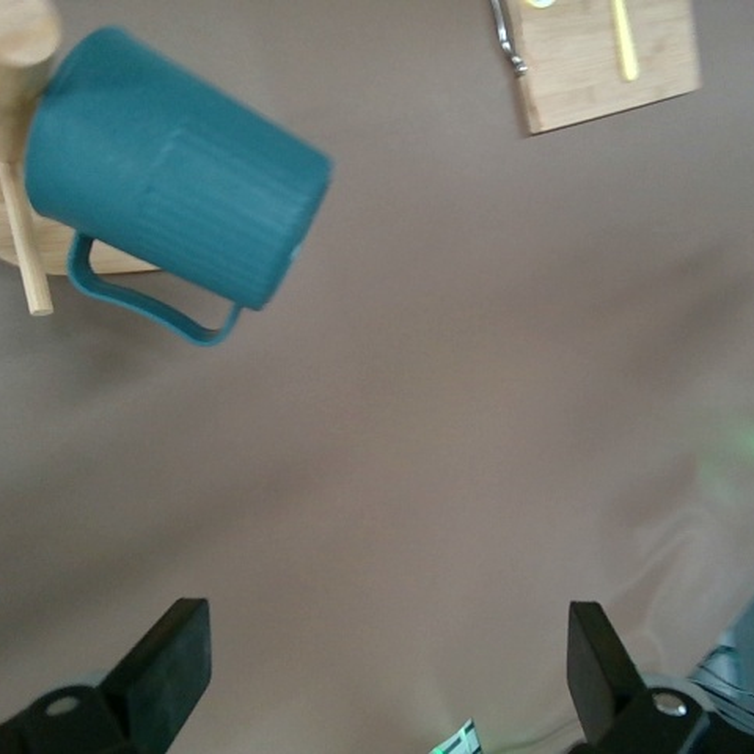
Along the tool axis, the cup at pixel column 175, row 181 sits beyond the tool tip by 7.3 cm.
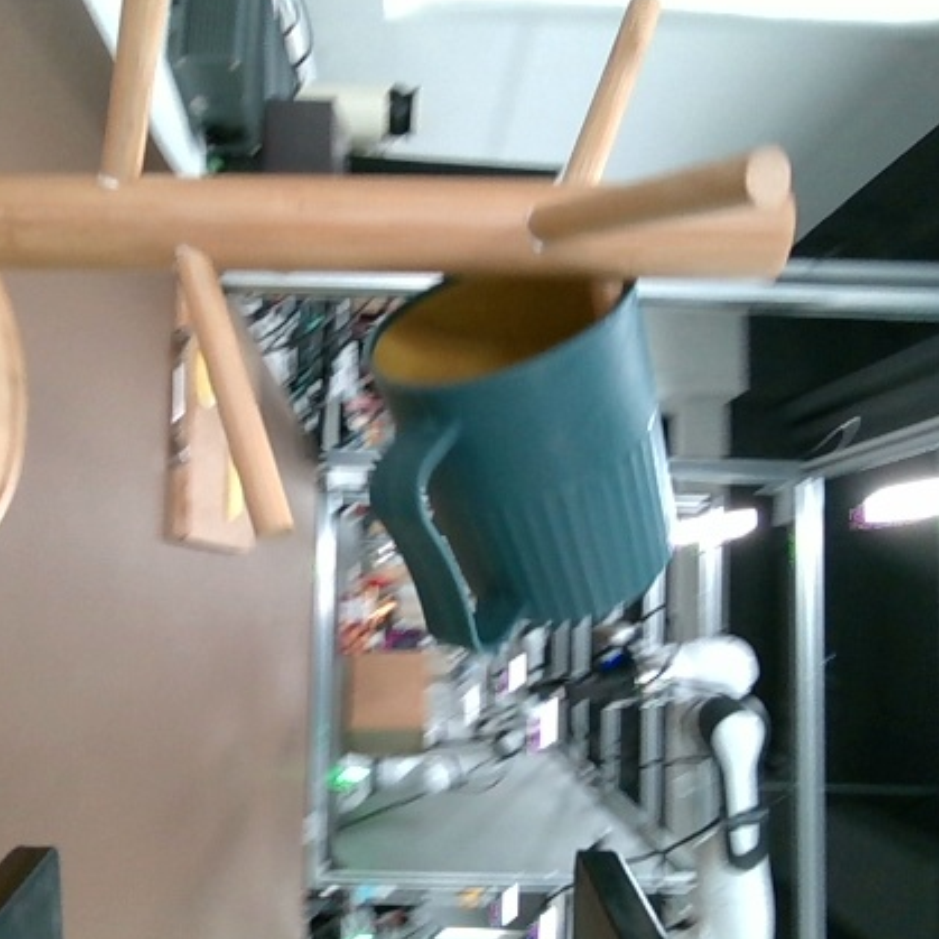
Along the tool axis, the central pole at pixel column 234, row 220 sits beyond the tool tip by 6.7 cm.
